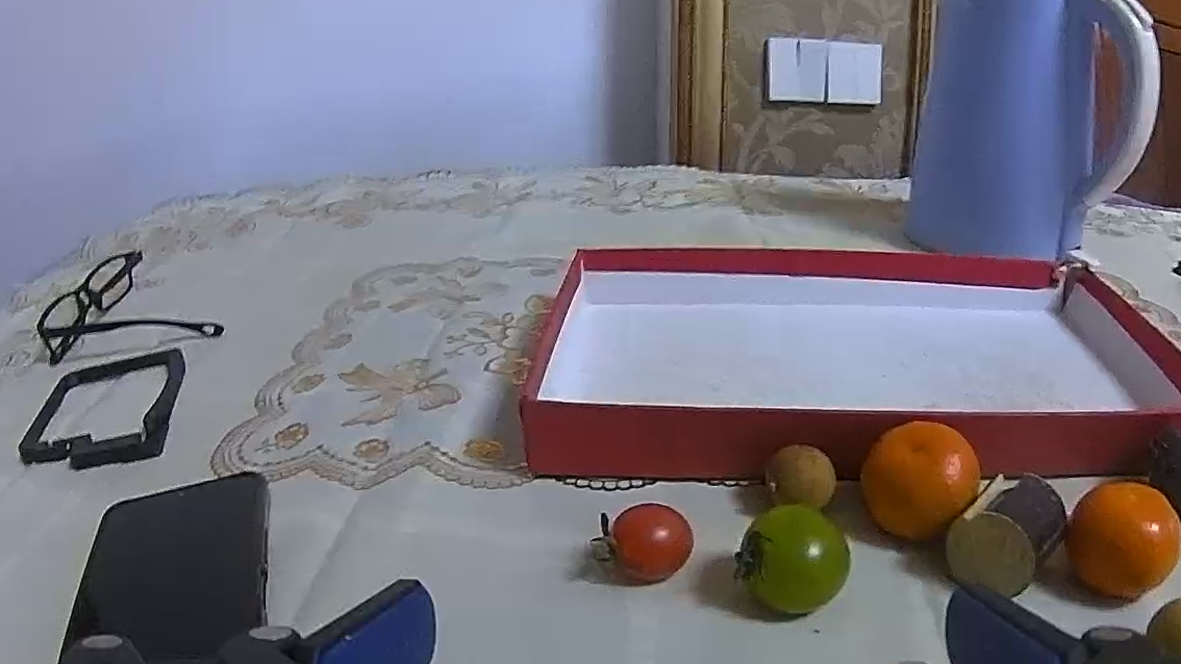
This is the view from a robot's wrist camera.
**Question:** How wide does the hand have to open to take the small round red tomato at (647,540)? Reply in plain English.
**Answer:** Just about 30 mm.

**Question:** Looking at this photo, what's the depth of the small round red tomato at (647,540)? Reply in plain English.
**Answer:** 246 mm.

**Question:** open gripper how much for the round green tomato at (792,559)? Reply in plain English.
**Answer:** Something like 34 mm.

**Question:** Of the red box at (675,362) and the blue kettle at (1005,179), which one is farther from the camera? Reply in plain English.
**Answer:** That would be the blue kettle.

